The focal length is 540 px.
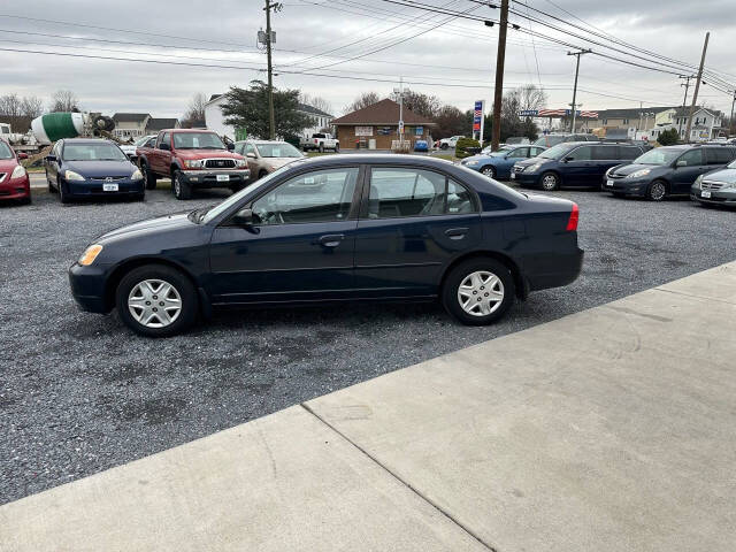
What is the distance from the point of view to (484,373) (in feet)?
12.9

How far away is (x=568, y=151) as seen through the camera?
57.1 feet

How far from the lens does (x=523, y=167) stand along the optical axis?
1744 centimetres

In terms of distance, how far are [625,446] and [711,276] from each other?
15.5 feet

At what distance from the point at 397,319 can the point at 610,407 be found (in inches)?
84.6

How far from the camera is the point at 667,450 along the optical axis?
298cm

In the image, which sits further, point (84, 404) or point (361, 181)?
point (361, 181)

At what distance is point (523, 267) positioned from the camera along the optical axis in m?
4.83

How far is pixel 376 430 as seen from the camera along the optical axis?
10.4ft

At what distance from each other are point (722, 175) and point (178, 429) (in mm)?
14285

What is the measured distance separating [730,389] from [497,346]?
1.61 metres

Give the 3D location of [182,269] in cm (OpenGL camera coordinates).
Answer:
(-156, 5, -452)

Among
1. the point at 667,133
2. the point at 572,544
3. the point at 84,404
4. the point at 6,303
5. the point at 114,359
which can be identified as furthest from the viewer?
the point at 667,133

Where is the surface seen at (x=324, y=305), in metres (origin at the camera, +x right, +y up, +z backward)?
(-0.38, -0.26, -4.75)

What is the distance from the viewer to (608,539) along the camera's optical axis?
2332 mm

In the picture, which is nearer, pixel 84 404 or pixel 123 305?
pixel 84 404

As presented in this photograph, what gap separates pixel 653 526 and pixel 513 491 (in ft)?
2.01

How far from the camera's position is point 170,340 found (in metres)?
4.55

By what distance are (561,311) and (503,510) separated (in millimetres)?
3249

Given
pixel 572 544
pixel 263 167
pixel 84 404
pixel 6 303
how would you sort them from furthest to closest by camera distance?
pixel 263 167 → pixel 6 303 → pixel 84 404 → pixel 572 544

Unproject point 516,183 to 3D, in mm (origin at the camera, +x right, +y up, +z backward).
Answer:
(5255, 3267, -19031)

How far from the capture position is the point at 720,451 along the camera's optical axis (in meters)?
2.96

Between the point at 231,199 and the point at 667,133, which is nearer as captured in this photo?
the point at 231,199
